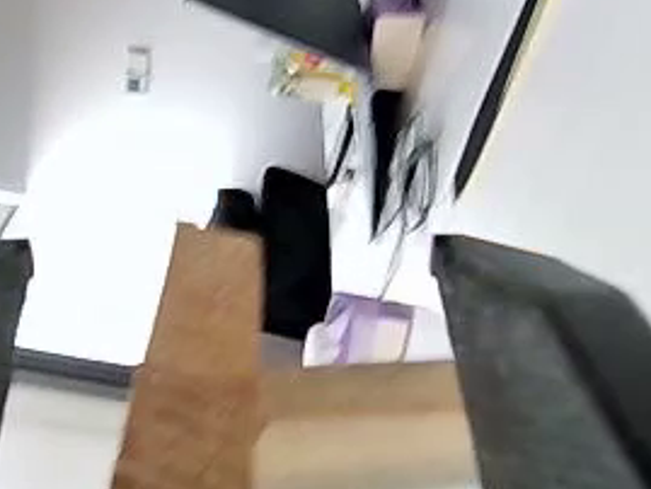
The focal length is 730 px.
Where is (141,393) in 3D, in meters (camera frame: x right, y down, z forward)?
(-0.025, 0.020, 0.099)

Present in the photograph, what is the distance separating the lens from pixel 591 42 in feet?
1.57

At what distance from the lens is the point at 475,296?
92mm

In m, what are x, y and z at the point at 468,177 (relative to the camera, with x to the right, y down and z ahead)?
(0.123, -0.059, 0.655)

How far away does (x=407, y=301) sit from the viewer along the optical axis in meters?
0.78

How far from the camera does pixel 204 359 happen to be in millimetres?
106

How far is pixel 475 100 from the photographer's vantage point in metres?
0.68

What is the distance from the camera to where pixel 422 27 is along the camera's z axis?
0.91 meters

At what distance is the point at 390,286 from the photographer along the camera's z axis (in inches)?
33.67

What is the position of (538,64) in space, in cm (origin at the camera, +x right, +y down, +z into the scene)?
(15.5, -13.3, 55.2)

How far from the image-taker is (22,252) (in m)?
0.10

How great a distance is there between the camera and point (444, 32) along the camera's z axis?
2.713 feet
